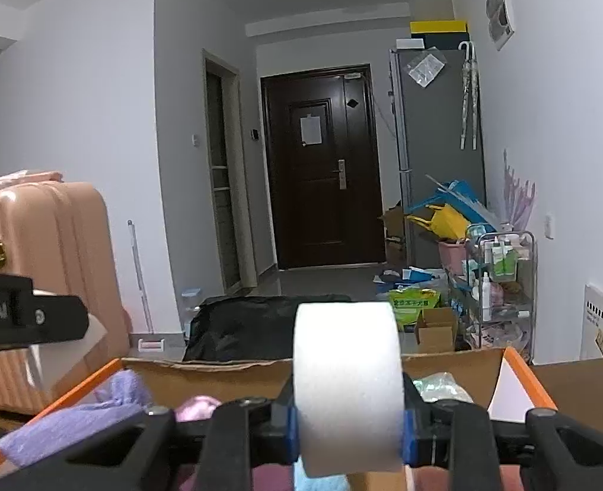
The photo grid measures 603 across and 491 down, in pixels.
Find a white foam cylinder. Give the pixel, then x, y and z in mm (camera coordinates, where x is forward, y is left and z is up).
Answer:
(347, 390), at (105, -11, -36)

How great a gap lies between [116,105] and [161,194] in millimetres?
685

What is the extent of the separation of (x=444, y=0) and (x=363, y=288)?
2.599m

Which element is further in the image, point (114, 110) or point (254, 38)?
point (254, 38)

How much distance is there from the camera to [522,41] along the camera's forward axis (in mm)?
1572

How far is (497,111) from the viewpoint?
7.112 feet

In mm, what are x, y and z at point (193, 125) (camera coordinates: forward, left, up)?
(3149, 813, 893)

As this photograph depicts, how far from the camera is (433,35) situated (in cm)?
269.3

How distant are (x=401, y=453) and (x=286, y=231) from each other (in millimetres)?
4766

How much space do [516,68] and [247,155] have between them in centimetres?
294.4

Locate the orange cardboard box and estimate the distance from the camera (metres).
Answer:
[527,382], 0.243 metres

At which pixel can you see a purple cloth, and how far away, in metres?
(70, 423), 0.204 metres

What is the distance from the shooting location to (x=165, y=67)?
2686mm

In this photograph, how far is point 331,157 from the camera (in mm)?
4632

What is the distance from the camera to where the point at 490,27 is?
1.938 m

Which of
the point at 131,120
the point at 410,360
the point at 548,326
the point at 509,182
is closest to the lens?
the point at 410,360

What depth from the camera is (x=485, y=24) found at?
214.8 cm

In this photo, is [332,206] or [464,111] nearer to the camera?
[464,111]

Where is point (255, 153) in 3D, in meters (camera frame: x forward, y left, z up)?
(4.517, 0.489, 0.953)

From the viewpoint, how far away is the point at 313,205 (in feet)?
15.602
